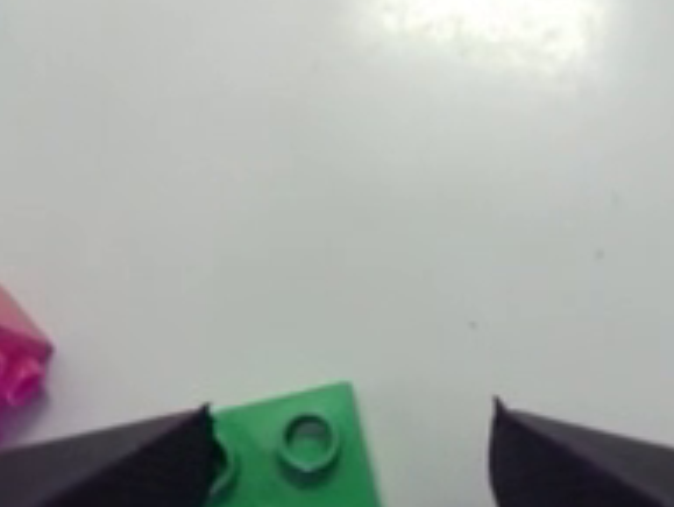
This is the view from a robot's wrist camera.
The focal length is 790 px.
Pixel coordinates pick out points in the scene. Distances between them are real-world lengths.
The segment joining the spot at pixel 298,487 and the spot at pixel 137,466 has a length of 36mm.
Comparing how far the spot at pixel 228,302 and the spot at pixel 298,487 are from the camera, the nearer is the spot at pixel 298,487.
By my estimate, the spot at pixel 431,326 is 141mm from the camera.
The Euclidean distance from the spot at pixel 567,438 to the spot at pixel 183,319 measures 81mm.
